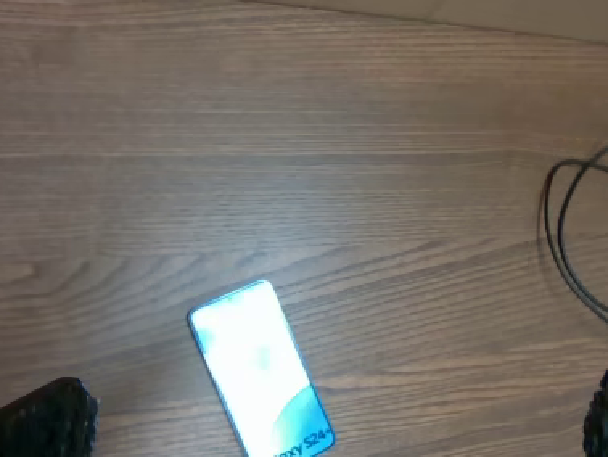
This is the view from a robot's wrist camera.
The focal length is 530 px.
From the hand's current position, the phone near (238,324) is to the left.
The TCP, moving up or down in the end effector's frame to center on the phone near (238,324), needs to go 20.4cm down.
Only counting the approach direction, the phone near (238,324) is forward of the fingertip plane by 29.4cm.
